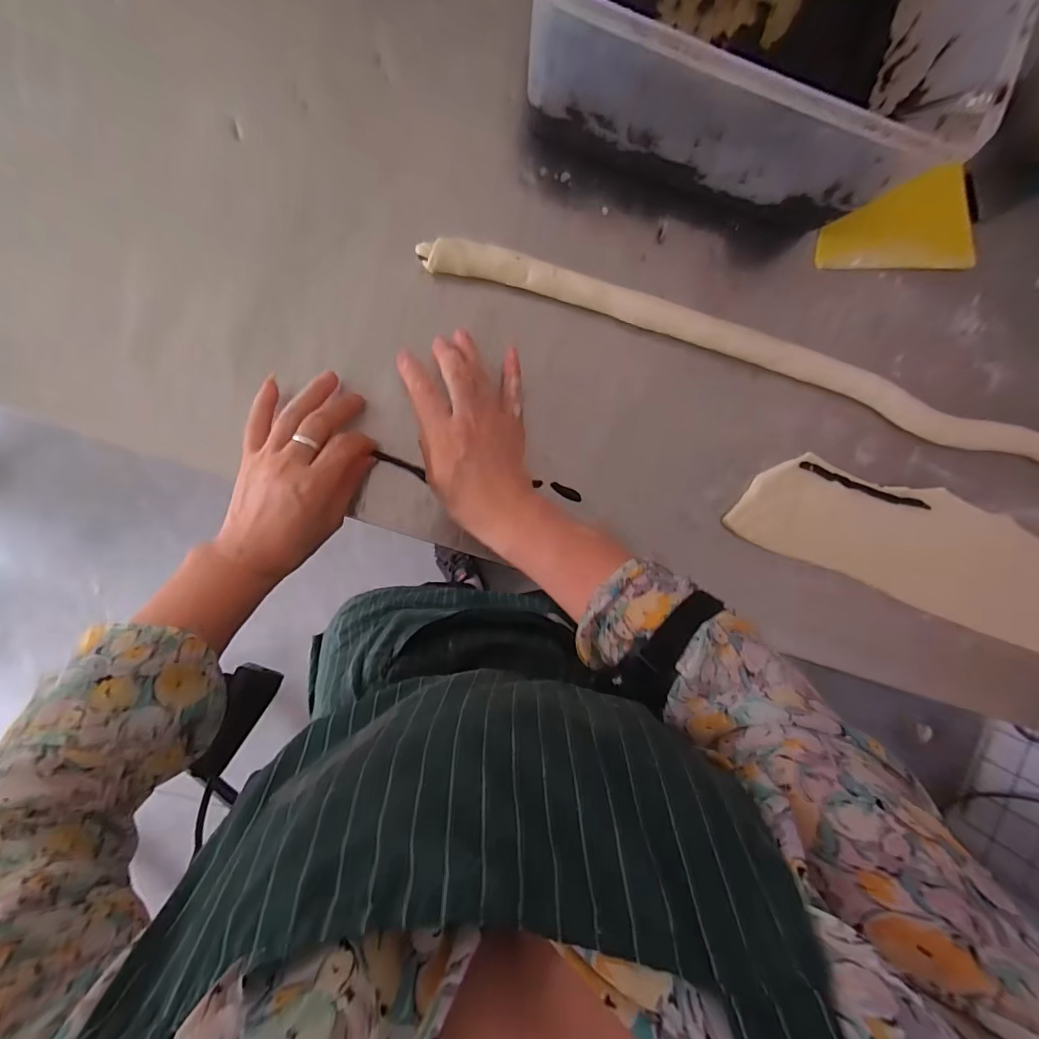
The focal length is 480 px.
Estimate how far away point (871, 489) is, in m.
0.466
